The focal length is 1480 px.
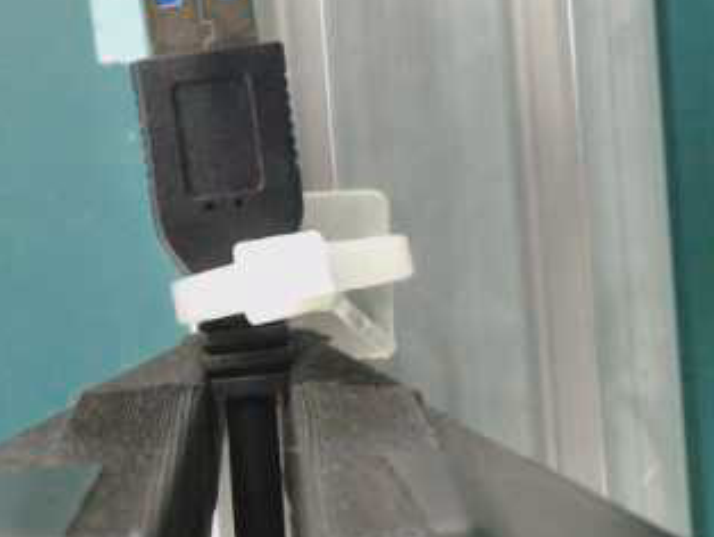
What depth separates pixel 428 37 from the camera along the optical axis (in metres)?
0.183

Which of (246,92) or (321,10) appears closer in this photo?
(246,92)

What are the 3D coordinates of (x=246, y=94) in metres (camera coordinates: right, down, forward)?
(-0.011, -0.017, 0.146)

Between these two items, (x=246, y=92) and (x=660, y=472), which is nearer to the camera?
(x=246, y=92)

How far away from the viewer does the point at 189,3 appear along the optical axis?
150 mm

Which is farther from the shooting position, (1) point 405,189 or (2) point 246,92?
(1) point 405,189

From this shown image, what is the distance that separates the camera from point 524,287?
18.3 centimetres

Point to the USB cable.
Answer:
(219, 162)

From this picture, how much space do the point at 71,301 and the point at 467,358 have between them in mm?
57

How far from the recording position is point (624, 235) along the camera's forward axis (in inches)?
7.24

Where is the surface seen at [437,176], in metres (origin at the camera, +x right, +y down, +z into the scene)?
(0.010, -0.011, 0.182)

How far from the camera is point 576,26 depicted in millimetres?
186

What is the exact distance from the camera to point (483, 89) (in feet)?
0.602

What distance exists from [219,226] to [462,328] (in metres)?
0.047

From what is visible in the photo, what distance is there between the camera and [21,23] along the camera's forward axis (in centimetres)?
20.2

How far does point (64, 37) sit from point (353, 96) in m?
0.046

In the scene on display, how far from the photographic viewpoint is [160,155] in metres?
0.146

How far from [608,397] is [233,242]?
0.196 feet
